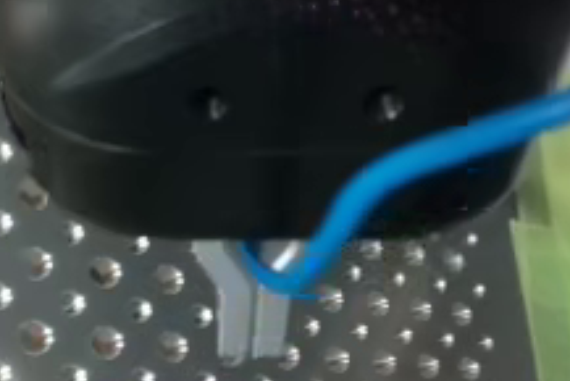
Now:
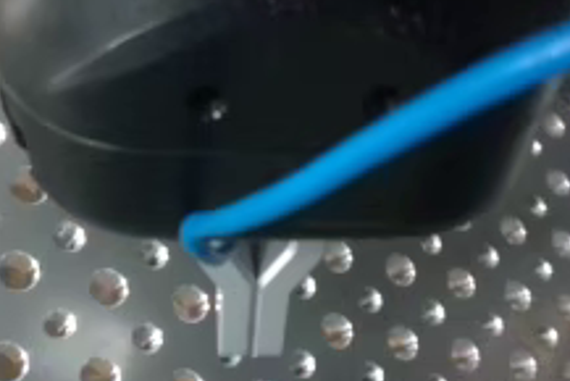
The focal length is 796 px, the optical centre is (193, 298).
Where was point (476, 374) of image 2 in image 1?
[297, 371]
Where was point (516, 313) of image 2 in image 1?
[330, 313]
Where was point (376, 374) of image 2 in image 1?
out of view
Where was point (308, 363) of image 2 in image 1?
[146, 379]
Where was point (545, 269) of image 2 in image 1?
[355, 271]
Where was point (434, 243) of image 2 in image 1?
hidden
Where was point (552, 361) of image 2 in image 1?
[363, 352]
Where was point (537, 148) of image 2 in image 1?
hidden
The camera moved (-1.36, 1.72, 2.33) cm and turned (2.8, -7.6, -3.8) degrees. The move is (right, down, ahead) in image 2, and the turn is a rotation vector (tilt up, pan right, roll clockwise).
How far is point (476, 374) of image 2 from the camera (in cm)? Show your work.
Match in image 1: (297, 371)
Lens distortion: small
Corrected for the turn = (297, 371) rotated by (-2.8, 7.6, 3.8) degrees = (401, 423)
Shift in x = 401 - 476 = -75 px
Pixels from centre = 401 - 193 = 208 px
Depth = (focal length * move right - pixels from centre * move ahead) / shift = (796 * (-1.36) - 208 * 2.33) / (-75) = (-1082.56 - 484.64) / (-75) = -1567.2 / (-75) = 20.9 cm
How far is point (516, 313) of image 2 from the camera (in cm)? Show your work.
Match in image 1: (330, 313)
Lens distortion: small
Corrected for the turn = (330, 313) rotated by (-2.8, 7.6, 3.8) degrees = (440, 366)
Shift in x = 440 - 516 = -76 px
Pixels from centre = 440 - 193 = 247 px
Depth = (focal length * move right - pixels from centre * move ahead) / shift = (796 * (-1.36) - 247 * 2.33) / (-76) = (-1082.56 - 575.51) / (-76) = -1658.07 / (-76) = 21.8 cm
